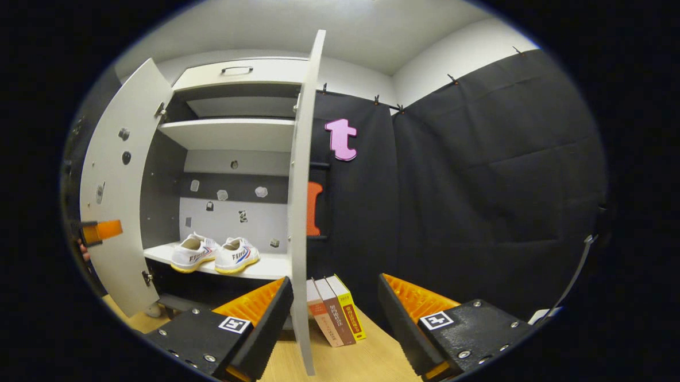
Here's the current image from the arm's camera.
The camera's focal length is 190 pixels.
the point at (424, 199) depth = 900 millimeters.
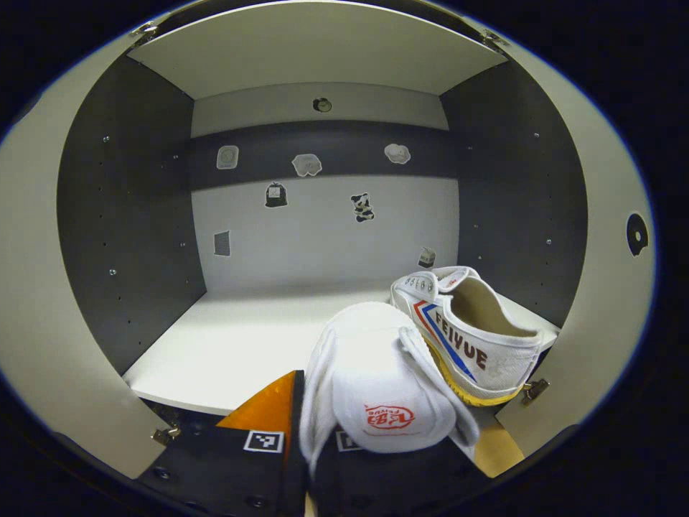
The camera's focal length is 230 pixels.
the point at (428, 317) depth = 195 millimeters.
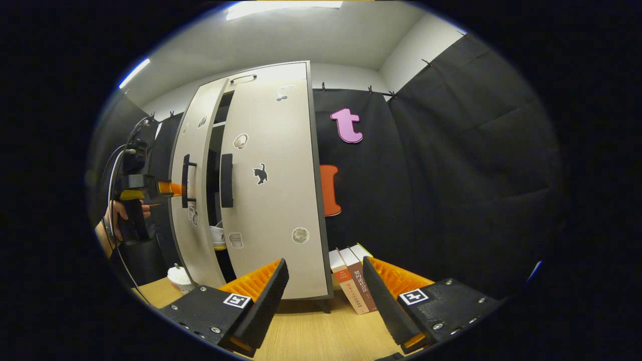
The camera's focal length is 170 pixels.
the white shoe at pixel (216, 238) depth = 334 millimeters.
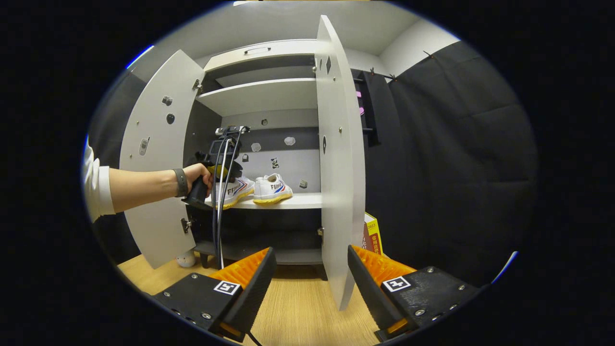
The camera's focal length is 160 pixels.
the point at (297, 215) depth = 643 millimeters.
